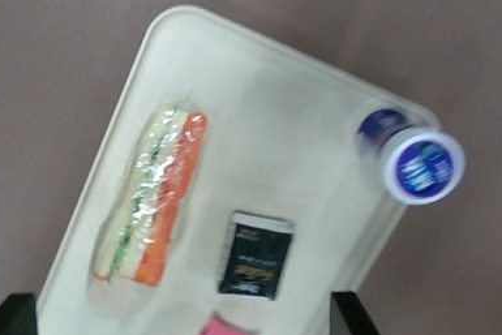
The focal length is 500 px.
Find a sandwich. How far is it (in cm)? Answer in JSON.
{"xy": [151, 194], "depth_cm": 37.3}
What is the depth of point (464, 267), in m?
0.473
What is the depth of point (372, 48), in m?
0.412
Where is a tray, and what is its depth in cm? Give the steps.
Position in the image: (254, 104)
Edge pixels: (88, 176), (355, 286)
Apparent span = √((355 − 88)² + (286 − 176)²) = 289 px
Actual span ≈ 26.7 cm
Distance = focal length × actual span ÷ apparent span = 500 × 26.7 ÷ 289 = 46.2 cm
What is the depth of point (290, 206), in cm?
45.0
